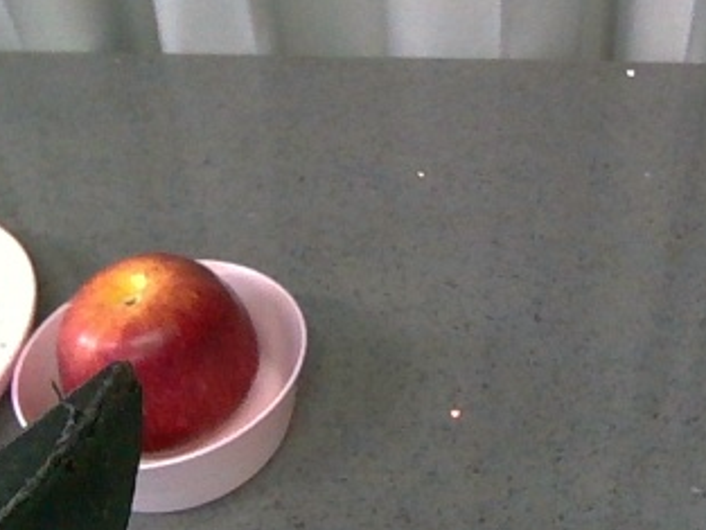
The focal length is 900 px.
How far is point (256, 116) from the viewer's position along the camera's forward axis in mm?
657

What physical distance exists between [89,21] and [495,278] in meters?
0.455

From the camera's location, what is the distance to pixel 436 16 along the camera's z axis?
2.297 feet

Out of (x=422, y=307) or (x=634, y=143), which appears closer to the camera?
(x=422, y=307)

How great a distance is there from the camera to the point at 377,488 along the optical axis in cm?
38.8

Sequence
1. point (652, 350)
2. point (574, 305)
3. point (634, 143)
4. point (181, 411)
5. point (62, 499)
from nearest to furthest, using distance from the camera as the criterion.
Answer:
point (62, 499), point (181, 411), point (652, 350), point (574, 305), point (634, 143)

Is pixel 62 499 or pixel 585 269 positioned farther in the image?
pixel 585 269

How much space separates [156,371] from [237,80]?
0.401 meters

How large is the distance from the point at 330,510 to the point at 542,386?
11.7cm

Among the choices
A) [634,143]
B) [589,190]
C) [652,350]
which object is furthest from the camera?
[634,143]

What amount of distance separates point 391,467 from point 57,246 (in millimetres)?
256

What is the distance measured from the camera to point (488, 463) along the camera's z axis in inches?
15.48

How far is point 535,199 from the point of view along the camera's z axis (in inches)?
21.66

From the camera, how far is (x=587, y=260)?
1.633ft

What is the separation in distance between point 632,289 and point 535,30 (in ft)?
0.968

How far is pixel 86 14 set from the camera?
755mm

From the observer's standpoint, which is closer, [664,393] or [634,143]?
[664,393]

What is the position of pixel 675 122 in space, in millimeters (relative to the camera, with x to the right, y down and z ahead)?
(231, -101, 619)

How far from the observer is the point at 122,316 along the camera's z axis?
35.4 centimetres

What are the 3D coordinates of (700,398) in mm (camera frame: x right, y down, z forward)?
(162, 62, 412)

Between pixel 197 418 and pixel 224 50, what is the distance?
0.447 meters

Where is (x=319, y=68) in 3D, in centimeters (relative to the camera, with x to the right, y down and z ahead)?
(-2.7, -15.8, 71.9)

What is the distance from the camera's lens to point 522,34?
69.7cm
